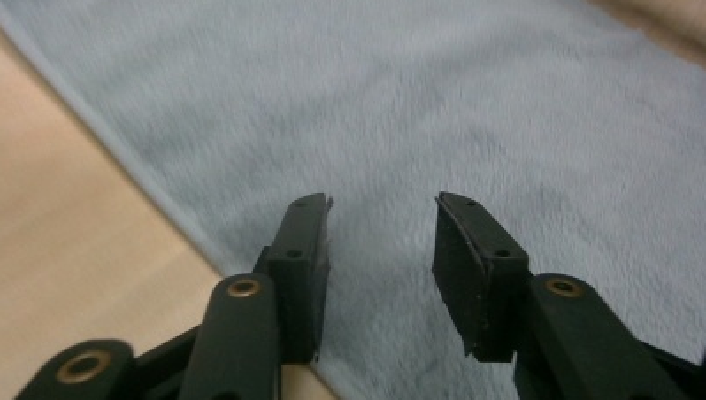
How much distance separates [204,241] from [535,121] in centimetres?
17.4

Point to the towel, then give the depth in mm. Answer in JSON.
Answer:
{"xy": [430, 103], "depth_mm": 184}

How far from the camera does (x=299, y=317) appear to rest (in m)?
0.074

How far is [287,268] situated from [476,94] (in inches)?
6.45

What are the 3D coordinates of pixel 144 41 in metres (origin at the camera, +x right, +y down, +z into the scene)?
(-0.088, -0.067, 0.158)

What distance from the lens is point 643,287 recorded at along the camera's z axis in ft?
0.511

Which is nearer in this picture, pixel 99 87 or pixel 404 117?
pixel 99 87

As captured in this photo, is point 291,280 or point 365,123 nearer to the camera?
point 291,280

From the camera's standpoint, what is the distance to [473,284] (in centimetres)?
7.8

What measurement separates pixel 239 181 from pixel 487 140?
11.6 centimetres

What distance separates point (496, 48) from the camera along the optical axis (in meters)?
0.232

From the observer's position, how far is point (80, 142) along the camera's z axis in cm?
12.7

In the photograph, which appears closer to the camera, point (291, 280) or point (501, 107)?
point (291, 280)

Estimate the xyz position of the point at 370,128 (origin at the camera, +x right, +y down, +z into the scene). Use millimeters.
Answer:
(7, -30, 163)

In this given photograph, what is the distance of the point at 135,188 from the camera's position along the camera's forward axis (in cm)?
12.3

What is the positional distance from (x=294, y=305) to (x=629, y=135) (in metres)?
0.232

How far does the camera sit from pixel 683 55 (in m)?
0.309

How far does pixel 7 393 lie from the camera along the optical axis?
88mm
